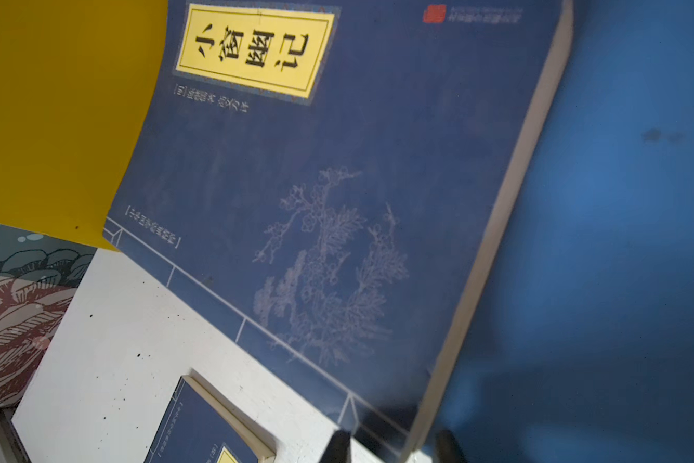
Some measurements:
How far must the arm move sideways so the gripper is aligned with the navy book @ x=326, y=182? In metres, please. Tell me briefly.
=> Estimate: 0.020 meters to the left.
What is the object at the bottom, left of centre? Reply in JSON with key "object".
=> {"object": "book"}
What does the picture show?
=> A close view of a dark blue book with a yellow Chinese title label, with another similar book on a white surface below and yellow and blue areas around it.
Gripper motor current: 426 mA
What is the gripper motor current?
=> The gripper motor current is 426 mA.
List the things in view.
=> There are two dark blue books, a yellow item, a patterned item, a white surface, a blue surface and dark gripper tips.
